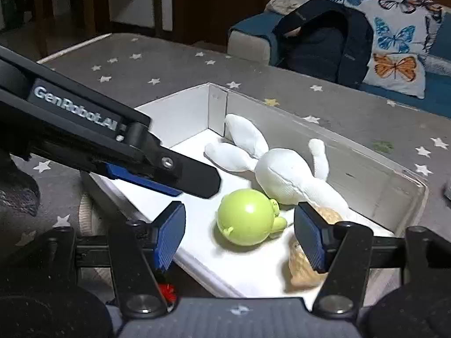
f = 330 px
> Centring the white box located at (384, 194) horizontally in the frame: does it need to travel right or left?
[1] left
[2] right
[1]
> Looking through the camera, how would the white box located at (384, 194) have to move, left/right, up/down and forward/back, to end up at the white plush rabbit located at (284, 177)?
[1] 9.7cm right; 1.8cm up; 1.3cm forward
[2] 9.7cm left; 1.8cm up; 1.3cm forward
[2]
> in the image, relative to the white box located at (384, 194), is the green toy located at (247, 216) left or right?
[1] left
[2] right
[1]
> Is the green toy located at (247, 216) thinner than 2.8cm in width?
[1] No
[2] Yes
[1]
